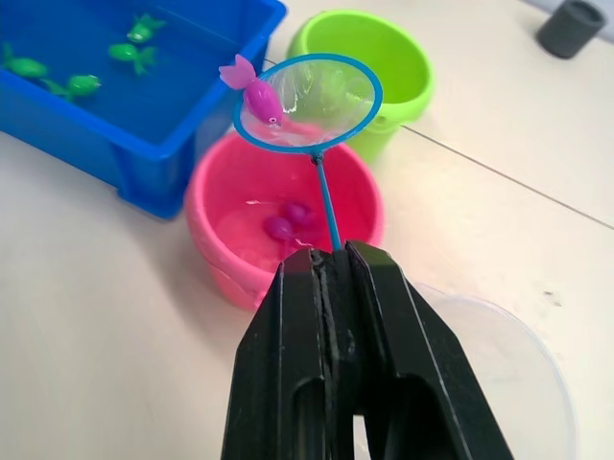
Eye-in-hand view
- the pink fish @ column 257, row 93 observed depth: 20.0 cm.
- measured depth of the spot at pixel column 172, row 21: 34.6 cm.
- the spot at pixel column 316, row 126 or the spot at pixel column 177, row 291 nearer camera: The spot at pixel column 316, row 126.
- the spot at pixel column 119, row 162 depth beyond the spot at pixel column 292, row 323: 17.5 cm.
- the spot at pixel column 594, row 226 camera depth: 39.4 cm.
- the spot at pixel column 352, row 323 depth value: 6.6 cm.
